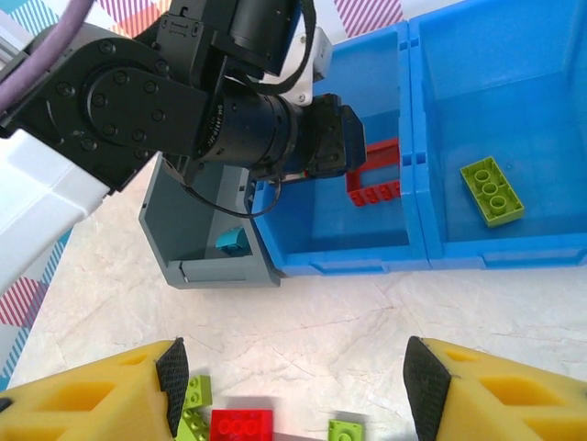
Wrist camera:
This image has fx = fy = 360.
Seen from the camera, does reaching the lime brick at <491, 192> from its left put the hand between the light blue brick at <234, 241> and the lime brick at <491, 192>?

yes

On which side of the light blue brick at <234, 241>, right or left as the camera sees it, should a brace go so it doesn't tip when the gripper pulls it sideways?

right

